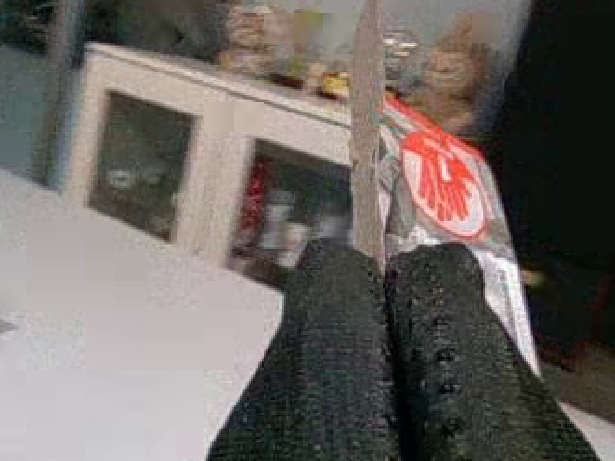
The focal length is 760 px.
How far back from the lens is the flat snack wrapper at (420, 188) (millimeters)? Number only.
146
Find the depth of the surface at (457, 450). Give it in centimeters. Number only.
6.2
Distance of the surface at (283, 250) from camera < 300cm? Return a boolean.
true
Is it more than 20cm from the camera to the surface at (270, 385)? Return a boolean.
false
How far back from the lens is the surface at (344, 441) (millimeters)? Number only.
62
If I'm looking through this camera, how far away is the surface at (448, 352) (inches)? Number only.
2.9
